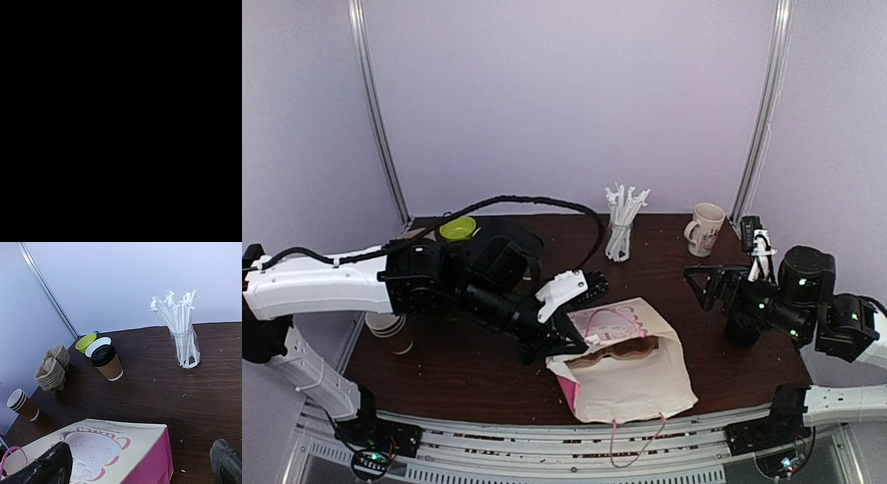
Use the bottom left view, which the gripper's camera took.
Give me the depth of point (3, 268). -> Roughly 0.637 m from the viewpoint.
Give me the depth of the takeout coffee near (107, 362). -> Roughly 0.511 m from the viewpoint.
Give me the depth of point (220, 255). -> Roughly 0.398 m from the viewpoint.
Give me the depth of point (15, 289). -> Roughly 0.714 m from the viewpoint.
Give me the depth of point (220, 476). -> Roughly 0.074 m from the viewpoint.
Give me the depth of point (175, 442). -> Roughly 0.333 m from the viewpoint.
